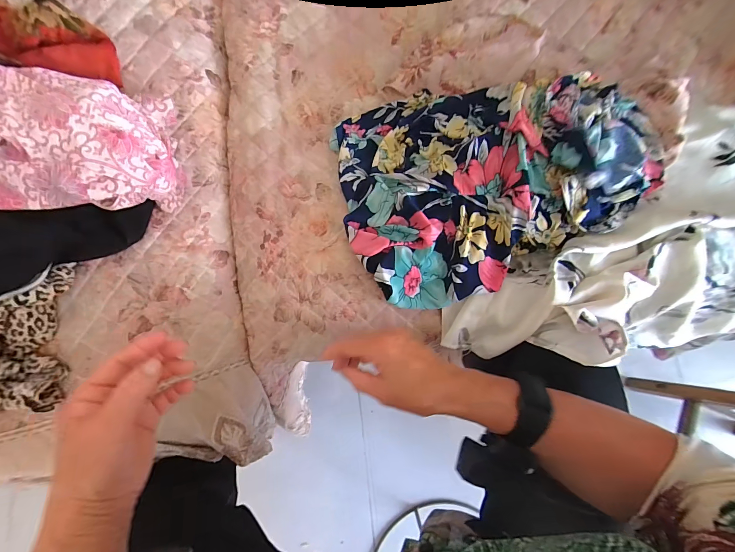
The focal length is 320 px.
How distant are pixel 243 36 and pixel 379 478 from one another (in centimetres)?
88.8

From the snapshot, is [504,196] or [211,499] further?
[211,499]

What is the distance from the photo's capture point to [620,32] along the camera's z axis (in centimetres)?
47.8

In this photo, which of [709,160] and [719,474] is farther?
[709,160]

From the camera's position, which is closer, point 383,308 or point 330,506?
point 383,308

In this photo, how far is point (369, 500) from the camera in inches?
29.06

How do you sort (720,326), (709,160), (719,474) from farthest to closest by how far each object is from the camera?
(720,326) > (709,160) > (719,474)

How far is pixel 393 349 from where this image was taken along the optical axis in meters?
0.288

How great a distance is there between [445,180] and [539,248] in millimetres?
141

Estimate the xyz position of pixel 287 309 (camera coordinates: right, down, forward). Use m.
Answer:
(-0.099, 0.041, 0.398)

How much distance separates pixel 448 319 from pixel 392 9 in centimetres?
46.1

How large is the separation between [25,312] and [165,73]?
338 mm

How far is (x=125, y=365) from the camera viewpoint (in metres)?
0.277

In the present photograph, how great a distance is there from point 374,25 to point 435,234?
1.131 feet

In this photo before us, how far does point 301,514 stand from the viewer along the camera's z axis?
2.427 ft

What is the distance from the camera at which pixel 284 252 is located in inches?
15.82

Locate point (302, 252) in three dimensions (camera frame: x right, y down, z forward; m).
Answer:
(-0.080, -0.028, 0.399)

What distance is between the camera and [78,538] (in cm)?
21.6

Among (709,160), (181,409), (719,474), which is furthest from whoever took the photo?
(709,160)

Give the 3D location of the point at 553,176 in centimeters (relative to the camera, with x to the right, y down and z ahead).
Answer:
(21.5, -11.5, 37.6)

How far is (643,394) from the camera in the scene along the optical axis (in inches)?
31.02

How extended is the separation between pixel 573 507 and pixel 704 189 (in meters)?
0.429

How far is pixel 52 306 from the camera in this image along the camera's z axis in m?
0.360
